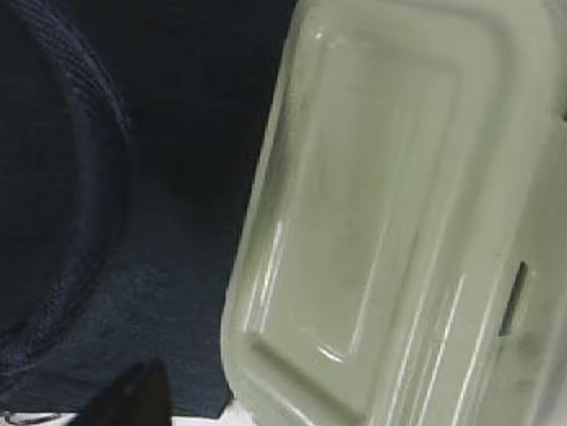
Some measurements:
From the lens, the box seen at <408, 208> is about 19.2 centimeters away.
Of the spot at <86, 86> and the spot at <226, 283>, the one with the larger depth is the spot at <226, 283>.
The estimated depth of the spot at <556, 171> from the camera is 16.9 centimeters.
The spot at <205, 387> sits 33.3 centimeters from the camera.
